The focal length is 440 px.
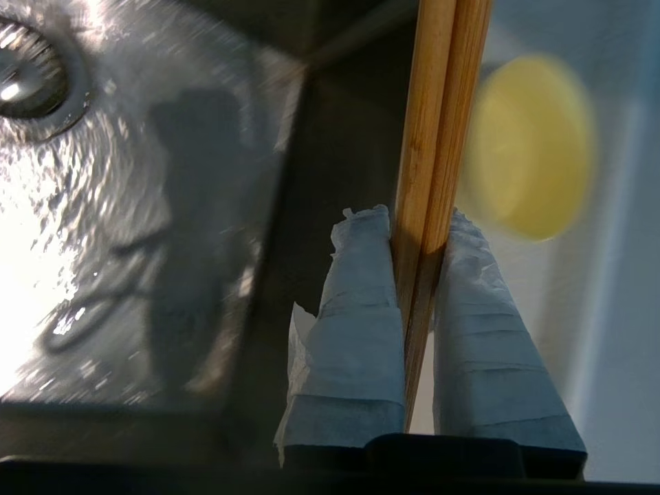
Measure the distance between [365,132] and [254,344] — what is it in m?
0.23

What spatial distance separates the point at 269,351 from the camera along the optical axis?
43.1 centimetres

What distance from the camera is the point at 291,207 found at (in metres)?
0.45

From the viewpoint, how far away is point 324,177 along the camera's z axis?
1.348 ft

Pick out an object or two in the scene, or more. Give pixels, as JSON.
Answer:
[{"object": "bowl", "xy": [531, 151]}]

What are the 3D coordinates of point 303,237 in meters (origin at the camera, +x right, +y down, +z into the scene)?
(-0.024, -0.009, 0.422)

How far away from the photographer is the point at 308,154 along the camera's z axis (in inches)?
17.50

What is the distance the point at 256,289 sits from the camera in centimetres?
47.3

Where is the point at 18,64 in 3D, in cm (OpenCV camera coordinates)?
(-25.5, -15.1, 38.5)

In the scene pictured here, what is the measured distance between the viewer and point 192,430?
0.46m

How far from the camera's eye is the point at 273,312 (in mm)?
438

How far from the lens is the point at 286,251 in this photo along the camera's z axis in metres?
0.44
